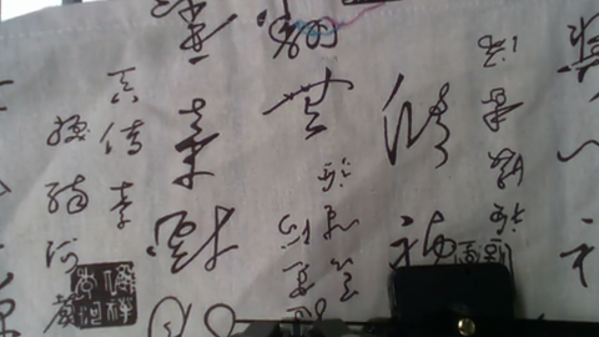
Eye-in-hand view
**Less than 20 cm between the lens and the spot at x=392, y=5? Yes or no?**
No.

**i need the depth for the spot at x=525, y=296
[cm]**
27.3

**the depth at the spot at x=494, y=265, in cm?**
25.9

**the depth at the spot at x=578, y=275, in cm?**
27.3

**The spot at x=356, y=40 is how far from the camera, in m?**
0.279

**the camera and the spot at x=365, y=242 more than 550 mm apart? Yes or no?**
No.

